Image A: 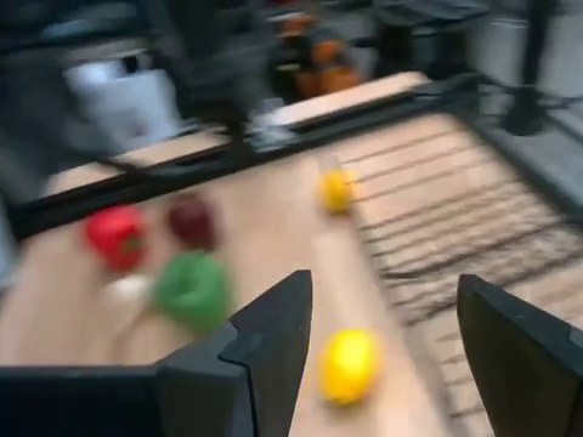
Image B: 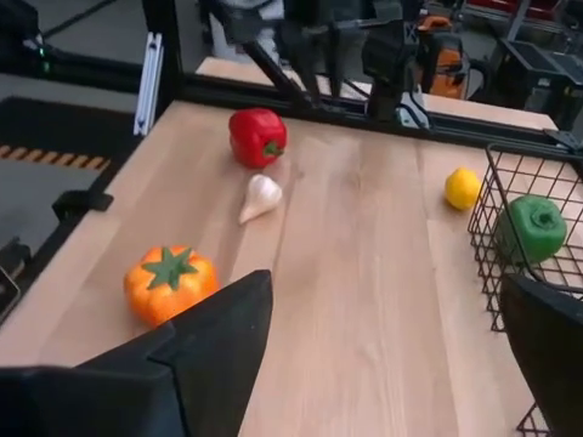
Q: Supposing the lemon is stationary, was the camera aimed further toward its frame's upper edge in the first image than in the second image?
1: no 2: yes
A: 2: yes
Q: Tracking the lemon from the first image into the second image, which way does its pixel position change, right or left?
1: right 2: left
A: 1: right
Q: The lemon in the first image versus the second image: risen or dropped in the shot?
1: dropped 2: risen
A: 1: dropped
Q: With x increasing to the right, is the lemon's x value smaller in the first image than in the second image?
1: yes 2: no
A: 1: yes
